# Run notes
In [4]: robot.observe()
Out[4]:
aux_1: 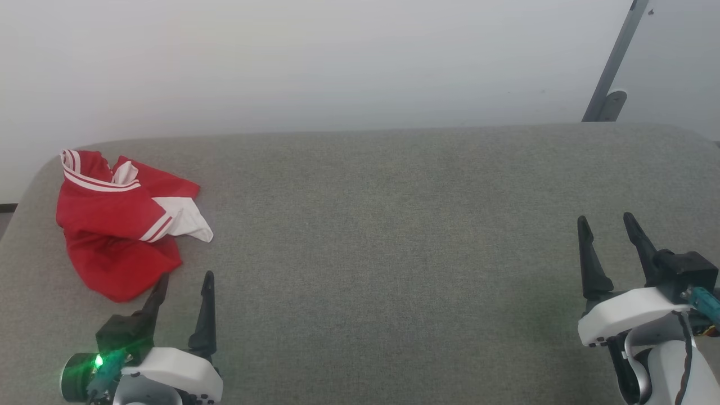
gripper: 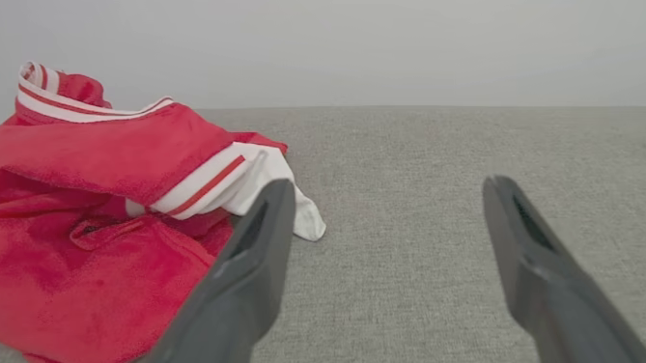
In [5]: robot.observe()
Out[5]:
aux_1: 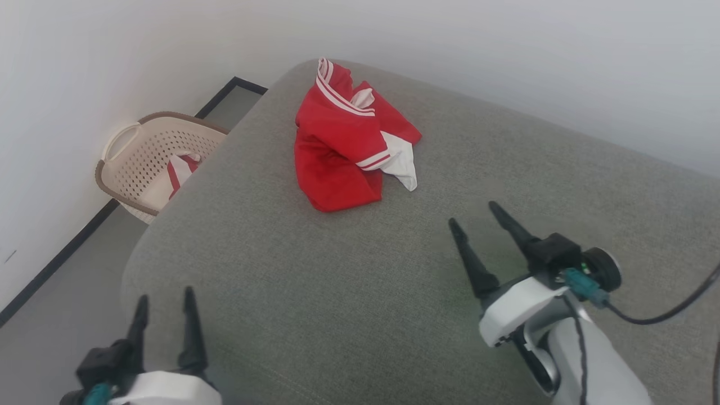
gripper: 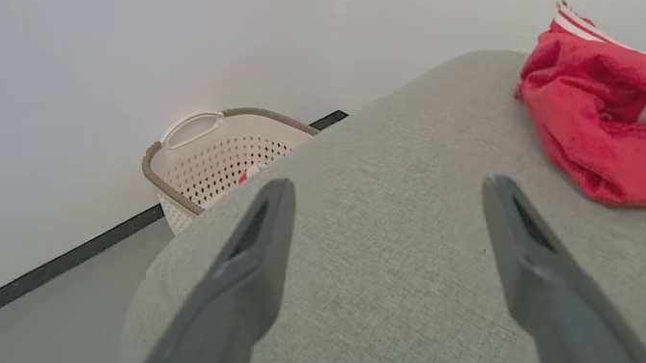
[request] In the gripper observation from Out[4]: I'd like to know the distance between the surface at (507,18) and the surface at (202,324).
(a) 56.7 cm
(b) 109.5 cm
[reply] (a)
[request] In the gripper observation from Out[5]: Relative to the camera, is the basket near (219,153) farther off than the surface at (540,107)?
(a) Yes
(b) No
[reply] (a)
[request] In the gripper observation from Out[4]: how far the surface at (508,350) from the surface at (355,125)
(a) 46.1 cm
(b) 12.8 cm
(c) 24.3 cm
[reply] (c)
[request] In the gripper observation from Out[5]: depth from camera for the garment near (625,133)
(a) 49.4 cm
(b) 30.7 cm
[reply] (b)
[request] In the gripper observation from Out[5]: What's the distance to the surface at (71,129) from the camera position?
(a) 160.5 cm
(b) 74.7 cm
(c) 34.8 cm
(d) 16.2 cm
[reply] (b)
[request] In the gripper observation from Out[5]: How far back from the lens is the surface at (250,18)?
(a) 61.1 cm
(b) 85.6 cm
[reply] (b)
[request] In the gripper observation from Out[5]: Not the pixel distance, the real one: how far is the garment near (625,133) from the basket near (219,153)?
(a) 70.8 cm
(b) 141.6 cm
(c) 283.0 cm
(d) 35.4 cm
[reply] (a)
